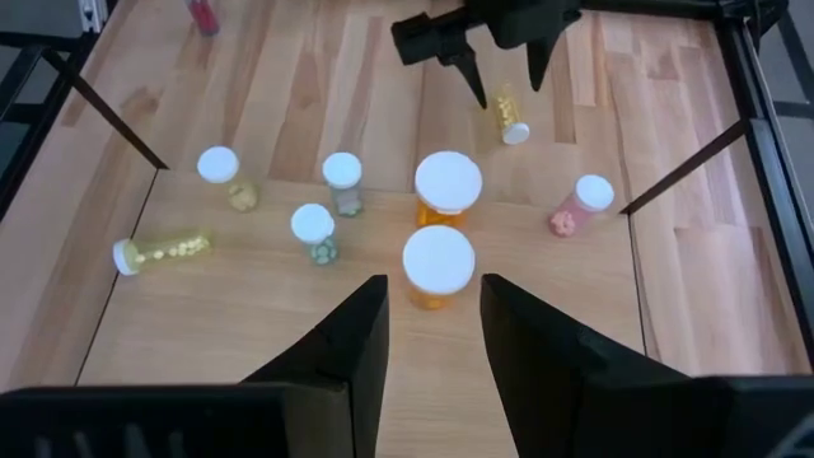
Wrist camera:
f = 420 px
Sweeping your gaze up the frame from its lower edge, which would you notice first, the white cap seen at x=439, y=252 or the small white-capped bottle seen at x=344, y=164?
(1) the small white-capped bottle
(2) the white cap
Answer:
2
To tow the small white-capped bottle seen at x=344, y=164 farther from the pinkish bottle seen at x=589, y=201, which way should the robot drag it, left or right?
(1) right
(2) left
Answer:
2
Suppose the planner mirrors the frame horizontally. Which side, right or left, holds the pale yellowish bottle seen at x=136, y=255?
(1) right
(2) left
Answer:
1
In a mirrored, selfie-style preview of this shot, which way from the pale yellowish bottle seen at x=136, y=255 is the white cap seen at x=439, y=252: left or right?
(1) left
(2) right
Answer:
1
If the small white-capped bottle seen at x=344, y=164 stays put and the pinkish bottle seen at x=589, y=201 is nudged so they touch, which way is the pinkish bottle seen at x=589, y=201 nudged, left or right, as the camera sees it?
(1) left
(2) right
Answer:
1
